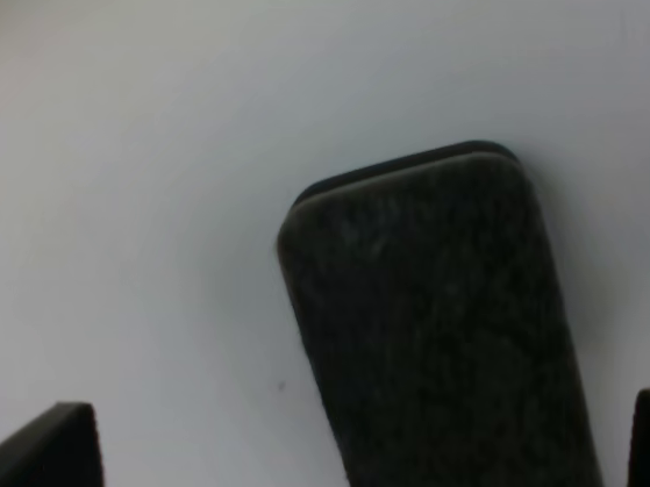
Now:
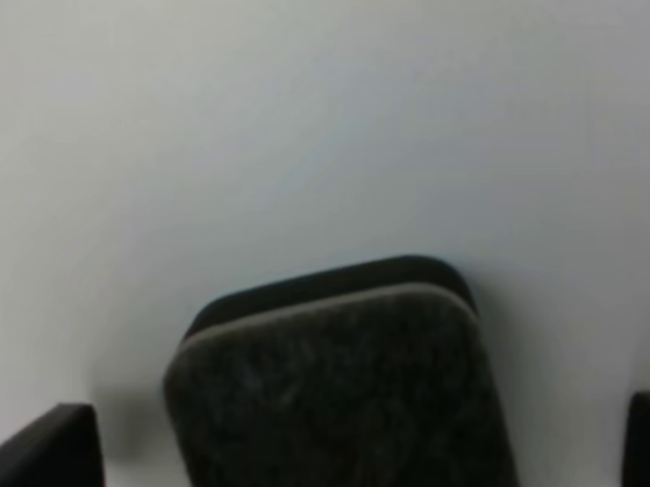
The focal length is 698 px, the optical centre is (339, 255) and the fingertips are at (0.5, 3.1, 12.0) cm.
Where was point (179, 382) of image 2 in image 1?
[290, 239]
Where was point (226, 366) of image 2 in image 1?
[328, 224]
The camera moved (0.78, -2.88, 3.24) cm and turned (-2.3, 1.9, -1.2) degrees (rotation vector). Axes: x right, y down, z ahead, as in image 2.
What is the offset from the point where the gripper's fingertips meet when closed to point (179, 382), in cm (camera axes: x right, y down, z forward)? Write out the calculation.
In image 1: (290, 239)
Lens distortion: small
Without the rotation = (290, 239) rotated by (2.3, -1.9, 1.2) degrees = (267, 210)
Shift in y = 210 - 382 = -172 px
Pixels from centre = 210 - 255 = -45 px
Depth = (focal length * move down - pixels from centre * move ahead) / shift = (698 * (-2.88) - (-45) * 3.24) / (-172) = (-2010.24 - (-145.8)) / (-172) = -1864.44 / (-172) = 10.8 cm
Right of the camera = (x - centre x) * depth / focal length = (179 - 339) * 10.8 / 698 = -2.5 cm
Down from the camera = (y - centre y) * depth / focal length = (382 - 255) * 10.8 / 698 = 2.0 cm
Offset = (right, down, depth) - fingertips = (-2.5, 2.0, 10.8) - (0.5, 3.1, 12.0) = (-3.0, -1.1, -1.2) cm
Is that point where the fingertips would close? maybe
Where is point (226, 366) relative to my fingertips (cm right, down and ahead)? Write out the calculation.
In image 1: (328, 224)
Lens distortion: small
Without the rotation = (328, 224) rotated by (2.3, -1.9, 1.2) degrees = (306, 195)
Shift in y = 195 - 366 = -171 px
Pixels from centre = 195 - 255 = -60 px
Depth = (focal length * move down - pixels from centre * move ahead) / shift = (698 * (-2.88) - (-60) * 3.24) / (-171) = (-2010.24 - (-194.4)) / (-171) = -1815.84 / (-171) = 10.6 cm
Right of the camera = (x - centre x) * depth / focal length = (226 - 339) * 10.6 / 698 = -1.7 cm
Down from the camera = (y - centre y) * depth / focal length = (366 - 255) * 10.6 / 698 = 1.7 cm
Offset = (right, down, depth) - fingertips = (-1.7, 1.7, 10.6) - (0.5, 3.1, 12.0) = (-2.2, -1.4, -1.4) cm
Is that point where the fingertips would close? no
